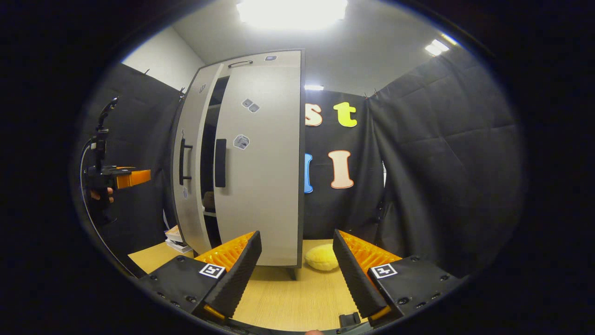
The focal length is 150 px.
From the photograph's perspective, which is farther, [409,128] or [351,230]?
[351,230]

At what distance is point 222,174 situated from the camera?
33.8 cm

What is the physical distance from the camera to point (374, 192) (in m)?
1.02

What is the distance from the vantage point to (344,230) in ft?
3.30

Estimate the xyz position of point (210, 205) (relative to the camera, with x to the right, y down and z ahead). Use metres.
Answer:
(-0.307, 0.136, 0.445)

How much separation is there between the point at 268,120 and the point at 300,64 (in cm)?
30.1

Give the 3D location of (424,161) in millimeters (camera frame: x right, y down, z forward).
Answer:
(699, -63, 600)

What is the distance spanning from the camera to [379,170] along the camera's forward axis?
102.9 cm

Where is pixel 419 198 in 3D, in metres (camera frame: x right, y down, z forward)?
(0.694, 0.180, 0.632)

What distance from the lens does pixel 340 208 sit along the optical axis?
1.02 meters

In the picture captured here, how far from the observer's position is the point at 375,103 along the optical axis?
103.2 cm

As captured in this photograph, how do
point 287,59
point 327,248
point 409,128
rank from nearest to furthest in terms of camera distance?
point 287,59, point 327,248, point 409,128

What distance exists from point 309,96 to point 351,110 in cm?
38.8

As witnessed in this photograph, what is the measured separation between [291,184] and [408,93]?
1.00 m

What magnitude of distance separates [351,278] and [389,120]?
3.782ft

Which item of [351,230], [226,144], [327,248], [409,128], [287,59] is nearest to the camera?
[226,144]

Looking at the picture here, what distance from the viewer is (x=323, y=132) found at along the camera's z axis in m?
1.07

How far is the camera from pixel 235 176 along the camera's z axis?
14.59 inches

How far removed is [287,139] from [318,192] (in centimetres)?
69.3

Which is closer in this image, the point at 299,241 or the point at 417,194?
the point at 299,241

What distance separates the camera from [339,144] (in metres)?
1.06

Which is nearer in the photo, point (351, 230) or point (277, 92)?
point (277, 92)

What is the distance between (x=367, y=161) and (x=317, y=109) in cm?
61.1
